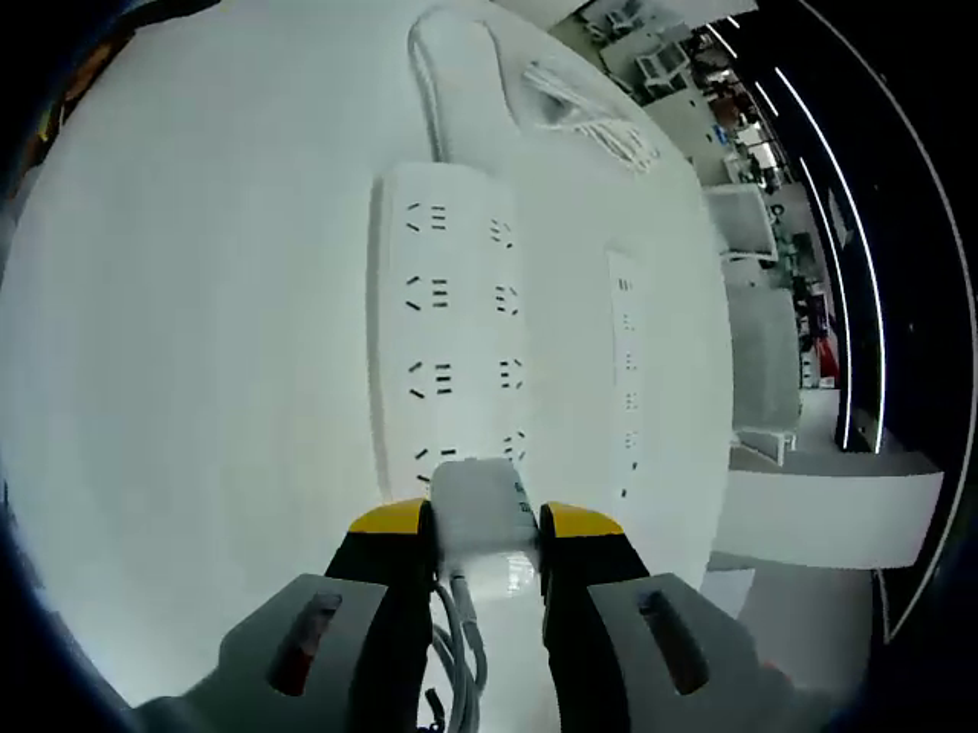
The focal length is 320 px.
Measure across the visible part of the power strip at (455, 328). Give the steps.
Actual span ≈ 9.7 cm
Endpoints: (369, 331), (525, 327)
Apparent span = √((525 − 369)² + (331 − 327)²) = 156 px
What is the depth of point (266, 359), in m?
0.141
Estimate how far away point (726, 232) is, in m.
1.233
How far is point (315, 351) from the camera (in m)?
0.158
